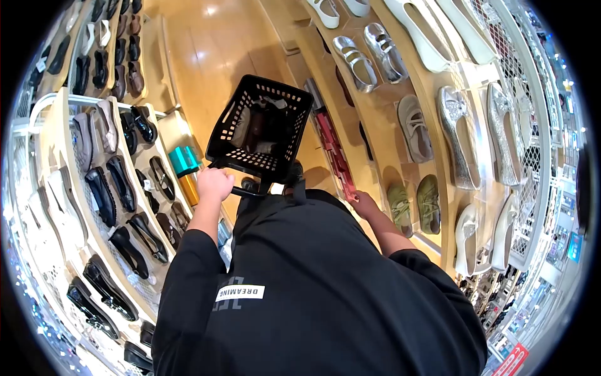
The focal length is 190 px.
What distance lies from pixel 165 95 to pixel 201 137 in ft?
1.526

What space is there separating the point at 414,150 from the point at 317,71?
1.994 ft

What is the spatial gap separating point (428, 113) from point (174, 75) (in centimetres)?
162.0

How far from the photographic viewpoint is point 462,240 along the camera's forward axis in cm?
34.9

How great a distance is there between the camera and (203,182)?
50.4 centimetres

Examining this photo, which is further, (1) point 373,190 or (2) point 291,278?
(1) point 373,190

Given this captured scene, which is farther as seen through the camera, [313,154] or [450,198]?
[313,154]

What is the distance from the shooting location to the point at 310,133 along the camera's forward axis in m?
1.366

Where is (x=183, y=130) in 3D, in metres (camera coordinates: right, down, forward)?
(-0.800, -0.431, 1.138)

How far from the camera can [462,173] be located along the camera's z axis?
0.300m

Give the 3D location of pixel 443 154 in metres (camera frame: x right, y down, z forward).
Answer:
(0.330, -0.082, 0.335)

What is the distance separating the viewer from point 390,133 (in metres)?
0.630

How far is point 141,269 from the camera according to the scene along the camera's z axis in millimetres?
545

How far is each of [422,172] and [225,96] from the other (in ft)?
4.352

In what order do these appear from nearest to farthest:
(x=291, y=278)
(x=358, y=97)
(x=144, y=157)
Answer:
1. (x=291, y=278)
2. (x=358, y=97)
3. (x=144, y=157)

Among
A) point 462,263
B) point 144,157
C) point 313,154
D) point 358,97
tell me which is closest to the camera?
point 462,263

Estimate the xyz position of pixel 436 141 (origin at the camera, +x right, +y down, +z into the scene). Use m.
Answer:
(0.308, -0.109, 0.335)

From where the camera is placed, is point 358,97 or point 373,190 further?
point 373,190

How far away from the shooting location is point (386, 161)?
65.9cm

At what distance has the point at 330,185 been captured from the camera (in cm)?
169.1

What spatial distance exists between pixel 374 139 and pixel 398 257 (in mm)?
439

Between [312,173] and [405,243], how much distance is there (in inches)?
38.63

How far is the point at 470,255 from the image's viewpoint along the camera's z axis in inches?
14.46
